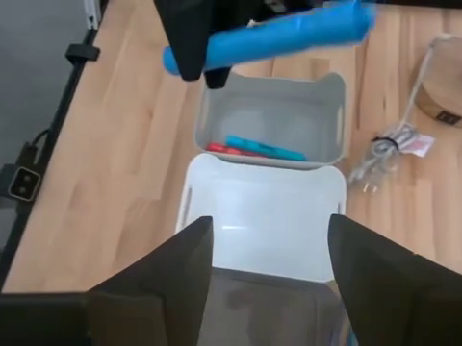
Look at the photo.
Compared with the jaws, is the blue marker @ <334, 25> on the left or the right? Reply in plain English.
right

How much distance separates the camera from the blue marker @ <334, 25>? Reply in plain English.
Looks like 12.9cm.

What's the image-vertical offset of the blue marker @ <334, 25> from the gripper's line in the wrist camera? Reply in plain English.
Shift 6.9cm up to line up.

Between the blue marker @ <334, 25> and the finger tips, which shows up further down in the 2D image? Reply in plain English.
In the 2D image, the finger tips appear further down.

